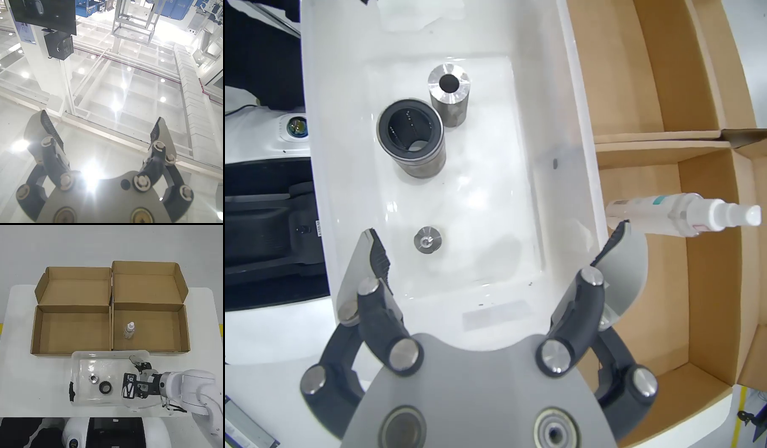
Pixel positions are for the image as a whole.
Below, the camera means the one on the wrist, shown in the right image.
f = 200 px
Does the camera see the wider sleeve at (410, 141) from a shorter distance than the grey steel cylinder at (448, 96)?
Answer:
no
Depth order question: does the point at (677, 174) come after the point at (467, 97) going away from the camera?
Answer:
yes
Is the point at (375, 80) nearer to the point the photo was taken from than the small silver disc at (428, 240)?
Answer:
no
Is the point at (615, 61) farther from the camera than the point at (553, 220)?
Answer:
yes
